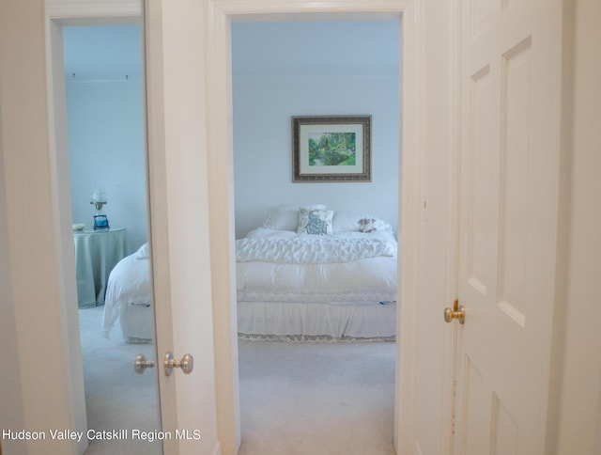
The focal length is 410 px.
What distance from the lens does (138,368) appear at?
935 millimetres

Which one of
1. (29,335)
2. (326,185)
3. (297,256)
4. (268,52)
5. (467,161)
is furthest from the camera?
(326,185)

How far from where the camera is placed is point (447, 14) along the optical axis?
1.45 m

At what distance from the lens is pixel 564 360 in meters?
0.72

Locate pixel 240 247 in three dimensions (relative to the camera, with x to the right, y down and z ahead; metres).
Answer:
(-0.56, 0.19, 3.87)

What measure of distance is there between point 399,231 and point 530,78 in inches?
44.8

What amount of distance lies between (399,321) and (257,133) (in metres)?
4.20

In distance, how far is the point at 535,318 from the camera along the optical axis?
809mm

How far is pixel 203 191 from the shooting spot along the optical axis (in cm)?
179

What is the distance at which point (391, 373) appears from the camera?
2928 mm

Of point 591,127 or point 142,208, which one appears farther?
point 142,208

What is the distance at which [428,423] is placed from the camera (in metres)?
1.70

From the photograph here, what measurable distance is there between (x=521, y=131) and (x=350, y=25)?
3087 mm

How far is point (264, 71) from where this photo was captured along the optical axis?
5242mm

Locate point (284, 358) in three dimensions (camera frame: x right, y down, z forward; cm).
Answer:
(-13, 101, 319)

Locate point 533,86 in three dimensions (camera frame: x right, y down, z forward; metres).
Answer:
(0.48, -0.29, 0.84)

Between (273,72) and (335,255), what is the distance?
2.85 meters

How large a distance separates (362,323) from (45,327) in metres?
3.07

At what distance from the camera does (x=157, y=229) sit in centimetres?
101

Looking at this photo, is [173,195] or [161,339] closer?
[161,339]

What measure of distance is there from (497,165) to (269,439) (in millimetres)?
1855

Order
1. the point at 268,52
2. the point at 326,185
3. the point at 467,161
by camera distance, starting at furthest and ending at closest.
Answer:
1. the point at 326,185
2. the point at 268,52
3. the point at 467,161
